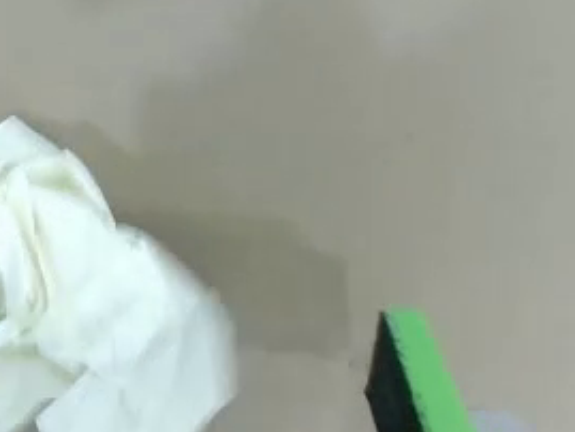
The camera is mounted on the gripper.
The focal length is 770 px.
1. Estimate how far from the lens the crumpled paper ball at (82, 334) is. Report lengths in cm. No need to be exact. Digits only.
13
2. Depth of pixel (172, 146) from the viewer in cm? No need to be exact. Digits only.
15
3. How far is it from the crumpled paper ball at (82, 334) over to pixel (291, 45) in cm? No need to be exact. Digits only.
7
4. Let me know the depth of pixel (206, 264). Report lengths in cm. No need to be exact. Digits only.
16
5. Estimate the camera's range to pixel (501, 95). Report lengths in cm. No need to be exact. Digits only.
15
6. Checking: how far is pixel (127, 129) from my camera right now in cm? No need to be exact. Digits only.
15
7. Is it more than 20 cm from the camera to pixel (272, 319)? (Y/N)
N
8. Measure the straight-line distance from pixel (501, 95) to pixel (97, 131). Report lengths in cm. No need to be exact. Digits only.
8
